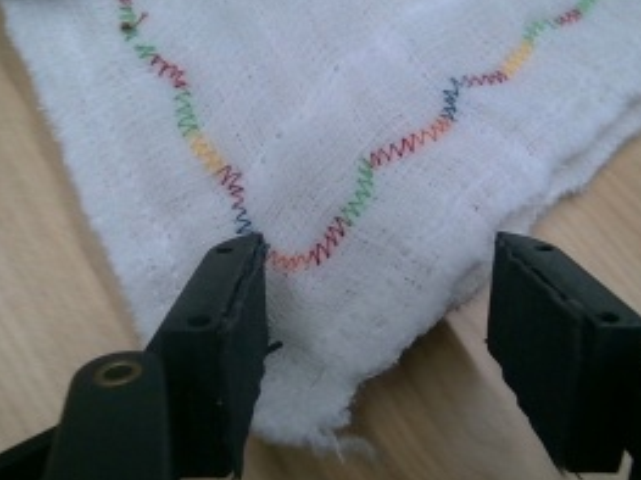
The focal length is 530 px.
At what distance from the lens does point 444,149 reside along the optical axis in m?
0.109

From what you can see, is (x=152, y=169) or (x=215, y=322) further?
(x=152, y=169)

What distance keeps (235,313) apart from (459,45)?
10.5 centimetres

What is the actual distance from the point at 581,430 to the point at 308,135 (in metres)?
0.071

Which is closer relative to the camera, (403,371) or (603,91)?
(403,371)

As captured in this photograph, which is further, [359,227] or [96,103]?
[96,103]

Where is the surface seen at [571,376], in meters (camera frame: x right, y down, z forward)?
(0.032, 0.018, 0.067)

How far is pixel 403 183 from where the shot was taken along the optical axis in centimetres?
10.2

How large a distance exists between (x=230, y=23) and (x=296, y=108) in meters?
0.031

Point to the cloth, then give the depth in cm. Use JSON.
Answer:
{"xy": [369, 64], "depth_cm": 12.1}

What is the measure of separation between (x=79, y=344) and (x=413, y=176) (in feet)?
0.244

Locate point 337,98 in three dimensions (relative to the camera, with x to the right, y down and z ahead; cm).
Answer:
(0.4, -3.0, 11.3)

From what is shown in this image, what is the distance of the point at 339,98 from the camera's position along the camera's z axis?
4.47 inches

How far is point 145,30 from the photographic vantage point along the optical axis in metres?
0.125

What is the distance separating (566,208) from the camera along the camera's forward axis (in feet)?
0.422

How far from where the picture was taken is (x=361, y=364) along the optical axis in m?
0.091

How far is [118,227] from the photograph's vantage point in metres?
0.117

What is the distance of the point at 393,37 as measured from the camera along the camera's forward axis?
128 millimetres
